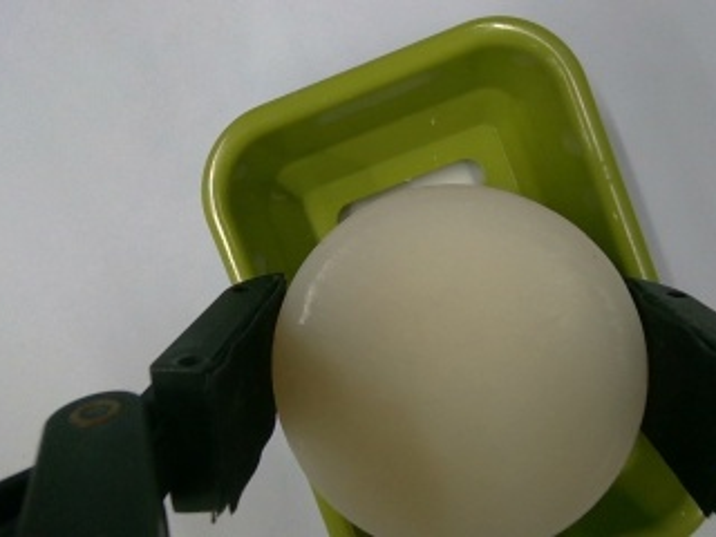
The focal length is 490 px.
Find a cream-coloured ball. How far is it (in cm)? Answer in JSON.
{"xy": [459, 352], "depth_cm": 7.6}
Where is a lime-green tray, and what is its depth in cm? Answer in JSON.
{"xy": [477, 97], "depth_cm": 13.1}
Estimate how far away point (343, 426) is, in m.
0.08
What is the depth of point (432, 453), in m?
0.08
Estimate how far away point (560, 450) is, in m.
0.08
